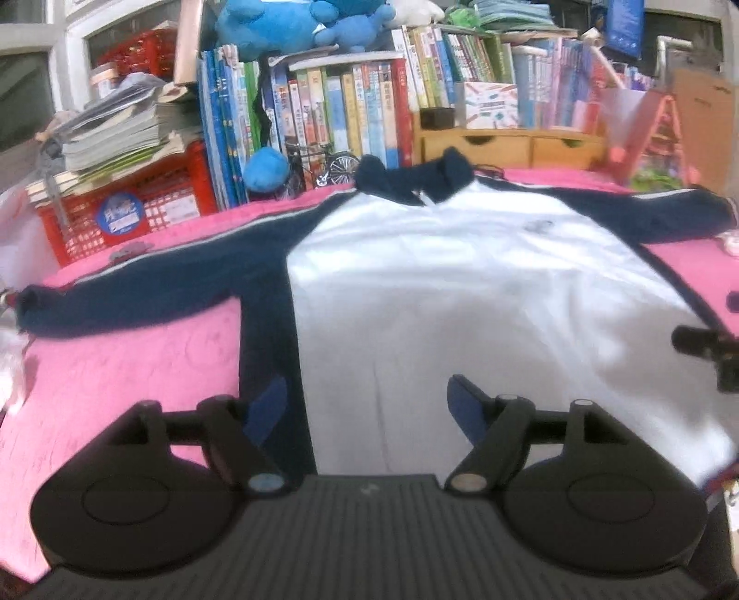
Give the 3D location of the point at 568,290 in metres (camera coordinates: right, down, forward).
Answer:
(0.178, -0.005, 0.270)

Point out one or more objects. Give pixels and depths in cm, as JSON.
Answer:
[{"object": "red crate", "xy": [134, 213], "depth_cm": 48.0}, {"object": "white jacket", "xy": [462, 295], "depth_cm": 27.7}, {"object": "navy collar", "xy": [410, 177], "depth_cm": 52.0}, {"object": "pink cover", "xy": [115, 383], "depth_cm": 23.6}]

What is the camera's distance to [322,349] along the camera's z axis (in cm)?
24.0

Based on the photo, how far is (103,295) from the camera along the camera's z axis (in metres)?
0.349

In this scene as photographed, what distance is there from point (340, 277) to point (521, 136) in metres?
0.502

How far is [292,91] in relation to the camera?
1.599ft

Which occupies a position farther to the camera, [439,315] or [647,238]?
[647,238]

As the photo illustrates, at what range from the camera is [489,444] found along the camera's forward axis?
0.071 meters

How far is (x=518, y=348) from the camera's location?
22.0cm

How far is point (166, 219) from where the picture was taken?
501mm

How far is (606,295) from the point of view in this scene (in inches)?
10.16

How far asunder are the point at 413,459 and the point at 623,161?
0.704 metres

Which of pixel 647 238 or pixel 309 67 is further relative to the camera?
pixel 309 67

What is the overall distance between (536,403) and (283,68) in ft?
1.872

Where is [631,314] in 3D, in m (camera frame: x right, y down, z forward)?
(0.229, 0.017, 0.235)

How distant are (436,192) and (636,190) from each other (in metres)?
0.432

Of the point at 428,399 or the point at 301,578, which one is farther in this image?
the point at 428,399

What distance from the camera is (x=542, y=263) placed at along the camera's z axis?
30.9 cm
